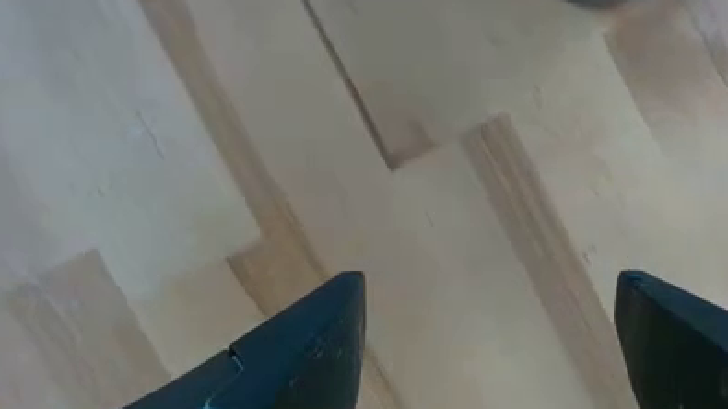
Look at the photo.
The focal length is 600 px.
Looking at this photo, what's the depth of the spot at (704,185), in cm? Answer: Roughly 20.3 centimetres.
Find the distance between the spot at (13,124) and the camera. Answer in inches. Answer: 7.5 inches, roughly.
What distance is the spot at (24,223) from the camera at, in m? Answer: 0.189 metres from the camera.
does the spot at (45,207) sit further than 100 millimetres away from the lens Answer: yep
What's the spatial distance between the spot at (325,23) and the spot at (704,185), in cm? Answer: About 14.5 centimetres apart.
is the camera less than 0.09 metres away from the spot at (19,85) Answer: nope
